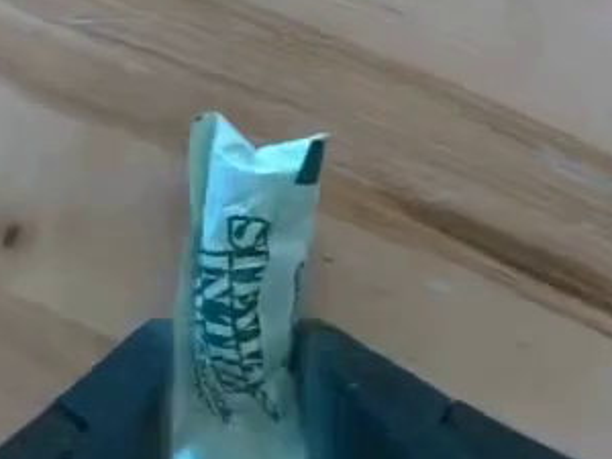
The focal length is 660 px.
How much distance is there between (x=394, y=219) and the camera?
0.108 meters

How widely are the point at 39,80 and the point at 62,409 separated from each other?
5.4cm

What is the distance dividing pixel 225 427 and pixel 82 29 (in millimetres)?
65

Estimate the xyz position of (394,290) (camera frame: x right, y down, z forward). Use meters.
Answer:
(0.013, 0.010, 0.109)

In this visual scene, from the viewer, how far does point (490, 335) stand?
0.112 m

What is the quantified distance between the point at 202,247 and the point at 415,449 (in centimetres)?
3.9

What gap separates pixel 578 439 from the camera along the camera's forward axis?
11.6 centimetres

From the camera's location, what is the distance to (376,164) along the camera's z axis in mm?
106

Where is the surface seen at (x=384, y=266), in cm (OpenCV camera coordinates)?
(1.2, 0.6, 10.9)

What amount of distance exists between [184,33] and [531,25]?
0.168 ft

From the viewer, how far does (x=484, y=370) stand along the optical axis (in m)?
0.113

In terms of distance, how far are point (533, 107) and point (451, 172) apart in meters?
0.015

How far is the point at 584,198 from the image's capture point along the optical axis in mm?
110

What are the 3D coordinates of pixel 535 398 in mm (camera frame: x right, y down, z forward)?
(36, 27, 114)

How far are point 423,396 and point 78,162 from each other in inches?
2.42

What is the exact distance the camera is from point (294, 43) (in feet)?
0.335

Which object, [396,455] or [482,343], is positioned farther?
[482,343]

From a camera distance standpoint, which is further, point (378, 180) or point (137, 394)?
point (378, 180)

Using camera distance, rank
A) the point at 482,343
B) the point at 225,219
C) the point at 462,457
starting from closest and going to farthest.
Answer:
the point at 462,457 → the point at 225,219 → the point at 482,343

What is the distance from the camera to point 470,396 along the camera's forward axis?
0.371 ft

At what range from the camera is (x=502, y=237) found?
0.110 meters

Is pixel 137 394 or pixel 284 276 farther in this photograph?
pixel 284 276

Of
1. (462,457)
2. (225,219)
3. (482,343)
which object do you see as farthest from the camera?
(482,343)
